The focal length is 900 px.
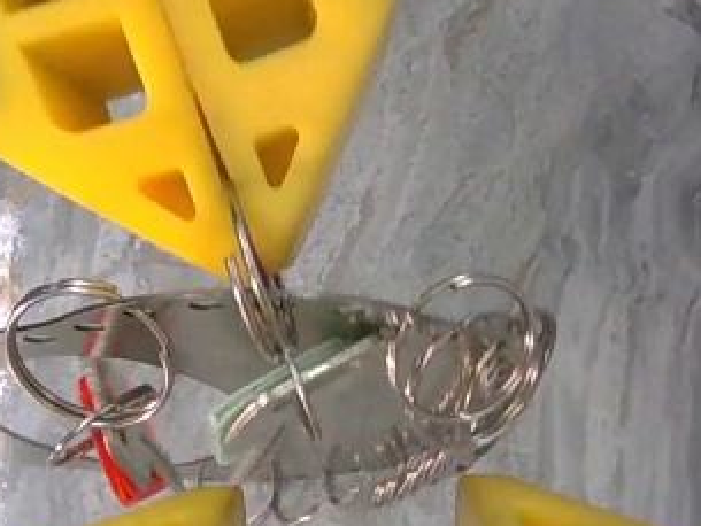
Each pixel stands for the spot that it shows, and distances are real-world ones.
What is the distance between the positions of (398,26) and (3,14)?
0.256m

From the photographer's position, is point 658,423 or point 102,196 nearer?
point 102,196

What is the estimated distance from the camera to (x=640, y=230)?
12.05 inches

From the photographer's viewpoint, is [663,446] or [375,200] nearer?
[663,446]

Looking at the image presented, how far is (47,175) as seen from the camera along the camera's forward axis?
3.67 inches

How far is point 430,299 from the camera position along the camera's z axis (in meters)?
0.287

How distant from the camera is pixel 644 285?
0.299m

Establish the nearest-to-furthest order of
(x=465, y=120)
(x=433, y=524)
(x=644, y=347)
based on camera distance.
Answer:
1. (x=433, y=524)
2. (x=644, y=347)
3. (x=465, y=120)

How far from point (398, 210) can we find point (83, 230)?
0.104 m

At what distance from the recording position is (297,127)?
3.75 inches

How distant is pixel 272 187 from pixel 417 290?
0.654 ft

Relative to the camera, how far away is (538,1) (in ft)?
1.103

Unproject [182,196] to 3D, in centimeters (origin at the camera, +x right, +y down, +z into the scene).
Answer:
(-1.9, -0.7, 9.9)

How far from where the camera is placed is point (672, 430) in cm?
28.4

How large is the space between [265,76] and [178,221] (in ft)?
0.060

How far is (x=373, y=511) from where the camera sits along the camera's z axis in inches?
10.63

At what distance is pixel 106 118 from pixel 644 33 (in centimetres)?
27.6

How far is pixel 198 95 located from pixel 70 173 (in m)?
0.016

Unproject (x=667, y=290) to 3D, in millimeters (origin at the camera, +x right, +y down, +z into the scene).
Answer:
(105, 9, 300)

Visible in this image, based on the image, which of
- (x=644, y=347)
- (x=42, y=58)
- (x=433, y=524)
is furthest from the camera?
(x=644, y=347)

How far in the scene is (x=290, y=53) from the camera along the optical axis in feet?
0.304

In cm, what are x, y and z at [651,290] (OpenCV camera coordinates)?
(9.9, 0.9, 29.9)

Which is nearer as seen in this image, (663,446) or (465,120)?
(663,446)
